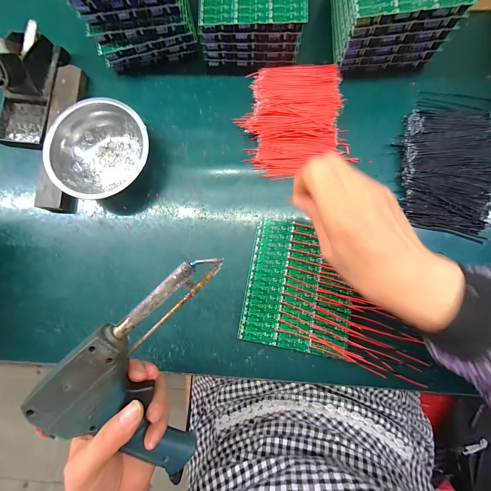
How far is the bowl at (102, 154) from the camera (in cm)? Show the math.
Opposite edges: (42, 148), (148, 148)
Physical size ≈ 13.9 cm
Size in pixels = 148 - 42 = 106 px
Focal length ≈ 230 px
Depth = focal length * physical size / size in pixels = 230 * 13.9 / 106 = 30.2 cm
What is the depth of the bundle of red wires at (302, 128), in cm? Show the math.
Opposite edges: (233, 122), (343, 100)
Physical size ≈ 14.6 cm
Size in pixels = sqrt((343 - 233)^2 + (122 - 100)^2) = 112 px
Depth = focal length * physical size / size in pixels = 230 * 14.6 / 112 = 30.0 cm
